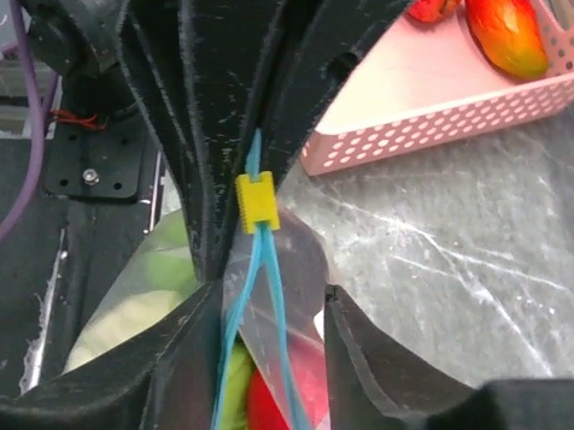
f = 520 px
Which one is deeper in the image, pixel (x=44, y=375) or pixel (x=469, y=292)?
pixel (x=469, y=292)
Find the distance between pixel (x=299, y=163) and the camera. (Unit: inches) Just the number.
17.7
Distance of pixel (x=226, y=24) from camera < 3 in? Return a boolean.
False
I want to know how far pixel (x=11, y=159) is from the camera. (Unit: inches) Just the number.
16.0
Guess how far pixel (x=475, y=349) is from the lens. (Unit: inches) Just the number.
15.9
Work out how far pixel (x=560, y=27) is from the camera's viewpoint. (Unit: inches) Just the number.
19.2
